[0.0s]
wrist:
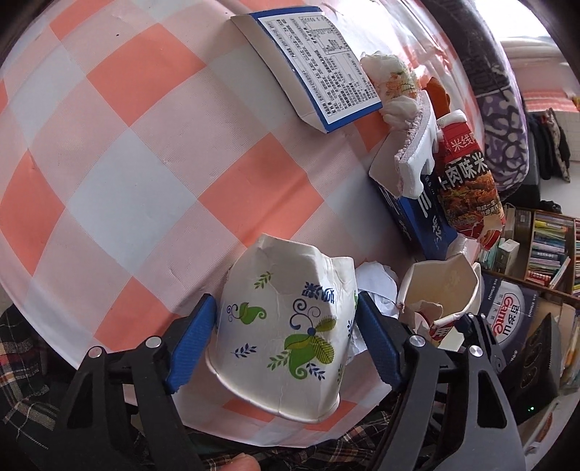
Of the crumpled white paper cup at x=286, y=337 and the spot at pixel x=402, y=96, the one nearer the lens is the crumpled white paper cup at x=286, y=337.
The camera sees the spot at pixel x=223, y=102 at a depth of 10.4 centimetres.
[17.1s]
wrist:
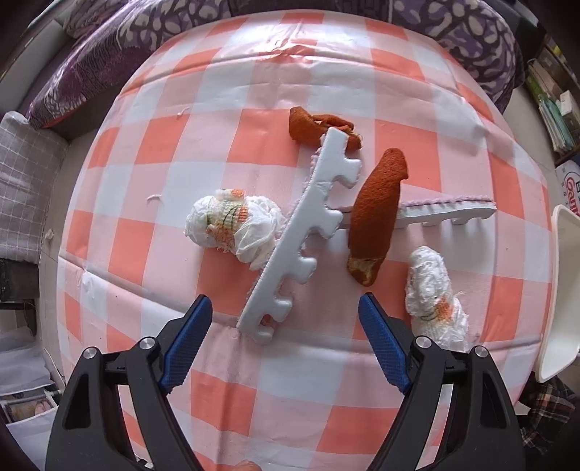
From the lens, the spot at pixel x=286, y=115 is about 16.2 centimetres away.
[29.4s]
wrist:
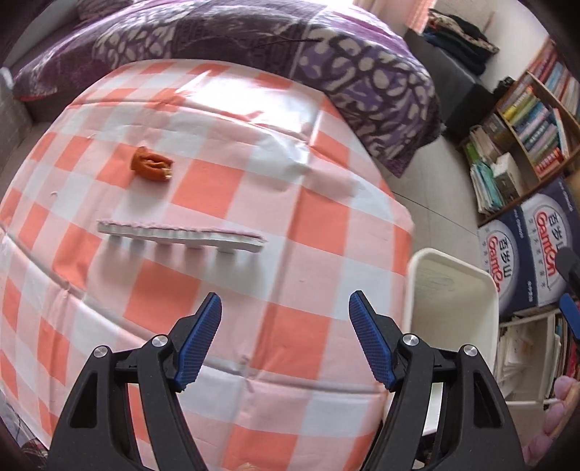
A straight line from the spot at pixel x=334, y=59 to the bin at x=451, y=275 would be 39.6 centimetres long.
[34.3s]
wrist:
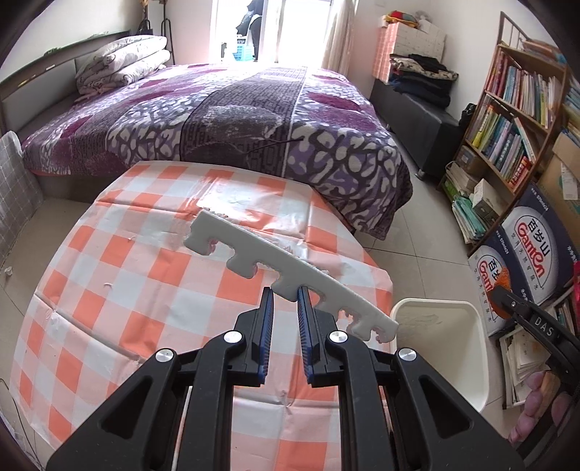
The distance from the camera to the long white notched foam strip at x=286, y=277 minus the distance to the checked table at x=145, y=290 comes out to -14.5 centimetres.
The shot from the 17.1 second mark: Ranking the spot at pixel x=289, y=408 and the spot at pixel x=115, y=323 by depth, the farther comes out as the spot at pixel x=115, y=323.
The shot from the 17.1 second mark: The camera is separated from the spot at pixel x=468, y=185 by 13.1 centimetres.
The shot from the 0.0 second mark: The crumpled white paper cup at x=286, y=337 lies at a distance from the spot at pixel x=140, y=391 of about 6.3 centimetres.
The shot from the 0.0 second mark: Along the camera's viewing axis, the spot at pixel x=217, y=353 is 9.8 centimetres out.
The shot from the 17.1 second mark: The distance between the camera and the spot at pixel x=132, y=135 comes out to 18.7 centimetres.
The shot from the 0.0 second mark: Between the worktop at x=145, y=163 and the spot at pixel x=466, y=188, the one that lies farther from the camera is the spot at pixel x=466, y=188.
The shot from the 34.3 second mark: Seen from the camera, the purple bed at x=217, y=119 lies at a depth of 44.8 centimetres.
